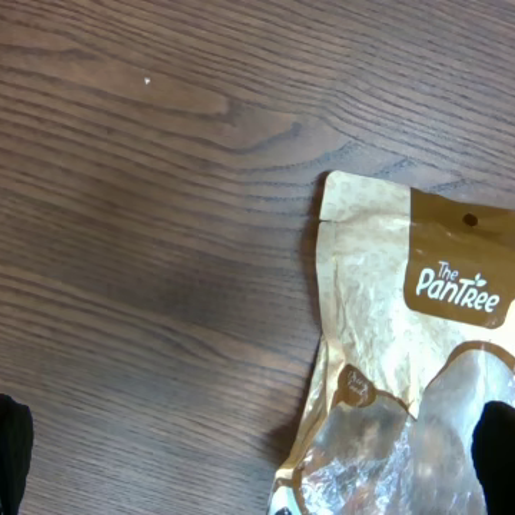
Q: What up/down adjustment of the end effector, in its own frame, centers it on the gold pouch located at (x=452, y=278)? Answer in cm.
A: The up/down offset of the gold pouch located at (x=452, y=278) from the tool axis, in the gripper's frame, is 3.6 cm down.
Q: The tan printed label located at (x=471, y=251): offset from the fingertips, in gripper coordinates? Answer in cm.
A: It's 11.1 cm to the right, 2.5 cm down and 13.7 cm forward.
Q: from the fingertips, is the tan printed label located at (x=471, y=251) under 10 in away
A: yes
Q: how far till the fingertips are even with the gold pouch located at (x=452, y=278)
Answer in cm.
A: 13.0 cm or so.
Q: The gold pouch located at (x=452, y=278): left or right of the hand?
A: Right, no doubt.
